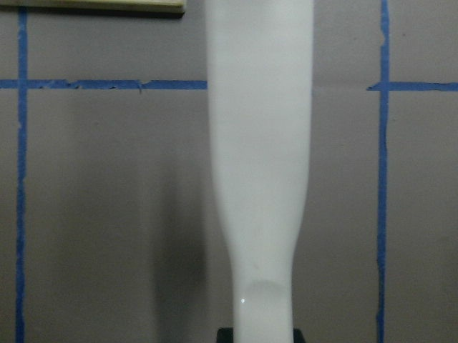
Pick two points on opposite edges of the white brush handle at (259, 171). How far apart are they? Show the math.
Physical size ≈ 3.9 cm
Endpoints: (212, 171), (308, 171)
Size in the image = 308 − 212 = 96 px
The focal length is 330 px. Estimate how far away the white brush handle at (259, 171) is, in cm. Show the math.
Depth = focal length × physical size ÷ size in the image = 330 × 3.9 ÷ 96 = 13.4 cm
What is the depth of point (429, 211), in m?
0.371
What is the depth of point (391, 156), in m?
0.369
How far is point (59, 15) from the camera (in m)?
0.358
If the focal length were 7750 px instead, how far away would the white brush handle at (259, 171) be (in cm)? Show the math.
Depth = focal length × physical size ÷ size in the image = 7750 × 3.9 ÷ 96 = 314.8 cm
